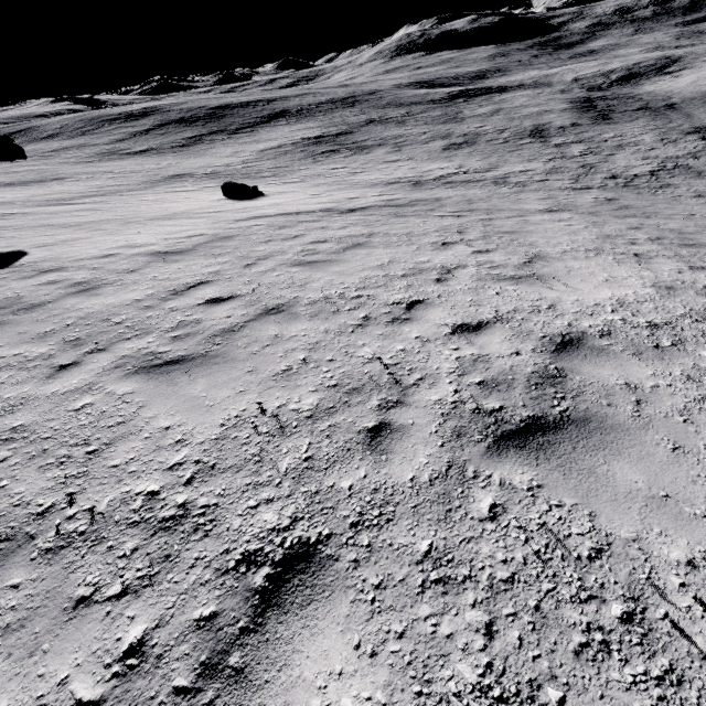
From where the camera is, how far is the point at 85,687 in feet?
5.94

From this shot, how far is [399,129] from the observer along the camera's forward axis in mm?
40656

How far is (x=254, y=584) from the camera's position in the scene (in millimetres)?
2205

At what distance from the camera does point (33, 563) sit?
7.75 ft

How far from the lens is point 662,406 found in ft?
11.0

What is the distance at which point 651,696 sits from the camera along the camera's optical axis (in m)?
1.71

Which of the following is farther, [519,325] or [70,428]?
[519,325]

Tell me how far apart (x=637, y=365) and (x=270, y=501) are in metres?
4.09

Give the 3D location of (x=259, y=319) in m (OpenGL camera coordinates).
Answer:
(-1.41, 0.51, -5.32)

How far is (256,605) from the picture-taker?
2105mm

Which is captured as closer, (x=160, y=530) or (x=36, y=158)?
(x=160, y=530)

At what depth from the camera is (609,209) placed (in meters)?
13.2

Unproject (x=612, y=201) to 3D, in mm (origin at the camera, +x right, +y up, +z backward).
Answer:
(10763, 6284, -14625)

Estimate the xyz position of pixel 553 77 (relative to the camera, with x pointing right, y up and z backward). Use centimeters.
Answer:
(3322, 4566, -5856)

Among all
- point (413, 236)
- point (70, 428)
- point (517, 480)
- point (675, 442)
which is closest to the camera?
point (517, 480)

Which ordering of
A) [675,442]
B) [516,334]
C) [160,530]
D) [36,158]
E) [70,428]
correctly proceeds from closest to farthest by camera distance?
[160,530] < [675,442] < [70,428] < [516,334] < [36,158]

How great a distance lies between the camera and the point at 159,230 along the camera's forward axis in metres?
11.6

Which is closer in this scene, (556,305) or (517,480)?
(517,480)

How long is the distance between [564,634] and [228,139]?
5690cm

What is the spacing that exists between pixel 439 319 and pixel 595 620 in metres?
3.66

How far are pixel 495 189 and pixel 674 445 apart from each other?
18.2 metres

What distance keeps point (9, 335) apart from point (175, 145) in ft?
174

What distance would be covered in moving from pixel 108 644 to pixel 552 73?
3416 inches
